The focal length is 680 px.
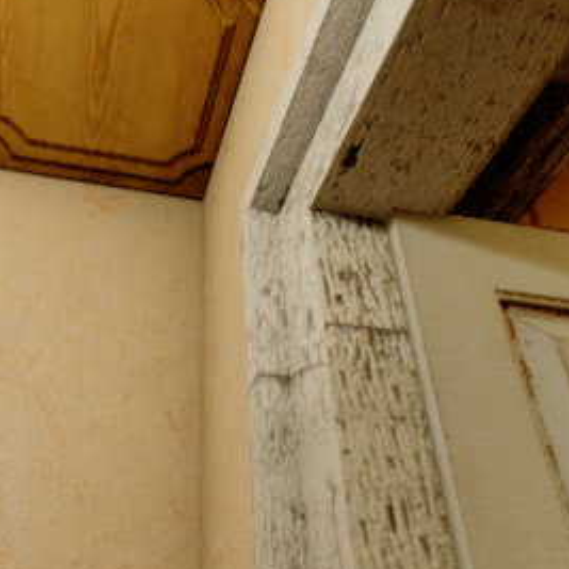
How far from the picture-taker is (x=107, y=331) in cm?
180

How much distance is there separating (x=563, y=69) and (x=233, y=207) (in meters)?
0.87

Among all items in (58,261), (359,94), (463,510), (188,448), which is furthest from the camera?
(58,261)

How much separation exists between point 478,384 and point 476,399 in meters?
0.02

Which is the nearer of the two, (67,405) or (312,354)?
(312,354)

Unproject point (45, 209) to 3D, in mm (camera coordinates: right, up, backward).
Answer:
(-723, 224, -1974)

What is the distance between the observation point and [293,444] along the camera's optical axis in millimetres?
996

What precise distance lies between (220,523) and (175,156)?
3.62 feet

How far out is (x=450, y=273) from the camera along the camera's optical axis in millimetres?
1056

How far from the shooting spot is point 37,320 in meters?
1.75

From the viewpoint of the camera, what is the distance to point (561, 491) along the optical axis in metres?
0.91

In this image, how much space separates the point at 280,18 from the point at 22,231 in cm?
95

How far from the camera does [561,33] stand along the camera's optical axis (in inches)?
34.8

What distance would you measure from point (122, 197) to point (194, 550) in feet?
3.58

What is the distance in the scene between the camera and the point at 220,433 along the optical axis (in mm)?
1514

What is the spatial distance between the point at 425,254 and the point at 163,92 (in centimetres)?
107

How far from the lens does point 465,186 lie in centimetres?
109

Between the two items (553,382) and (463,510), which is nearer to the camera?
(463,510)

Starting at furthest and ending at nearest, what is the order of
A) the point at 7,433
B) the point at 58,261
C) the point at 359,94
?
1. the point at 58,261
2. the point at 7,433
3. the point at 359,94

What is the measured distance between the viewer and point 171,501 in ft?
5.19

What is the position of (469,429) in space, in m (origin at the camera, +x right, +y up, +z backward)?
(0.23, -0.18, -0.89)

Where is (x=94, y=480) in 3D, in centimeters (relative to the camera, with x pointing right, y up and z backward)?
(-45, -46, -155)

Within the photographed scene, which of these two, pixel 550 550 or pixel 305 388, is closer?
pixel 550 550
